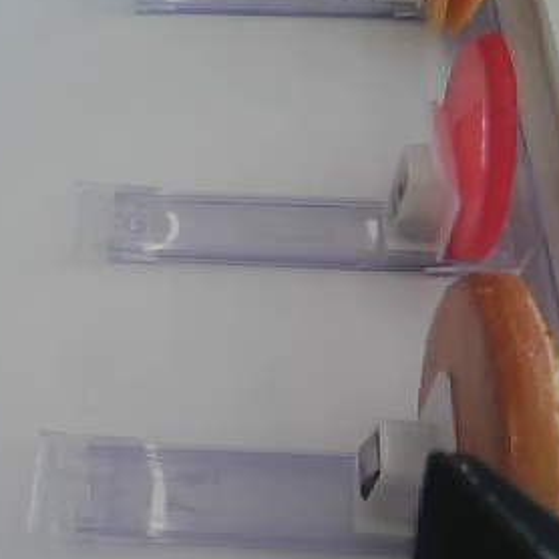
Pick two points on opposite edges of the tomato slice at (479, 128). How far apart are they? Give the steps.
Actual size ≈ 7.6 cm
Endpoints: (474, 38), (486, 254)
Apparent size = √((486 − 474)² + (254 − 38)²) = 216 px
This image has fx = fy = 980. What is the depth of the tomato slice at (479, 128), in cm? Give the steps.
Distance = focal length × actual size ÷ apparent size = 980 × 7.6 ÷ 216 = 34.5 cm
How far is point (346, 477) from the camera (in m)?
0.333
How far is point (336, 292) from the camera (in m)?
0.380
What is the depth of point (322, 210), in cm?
40.3
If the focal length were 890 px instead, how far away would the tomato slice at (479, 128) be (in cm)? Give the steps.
Distance = focal length × actual size ÷ apparent size = 890 × 7.6 ÷ 216 = 31.3 cm
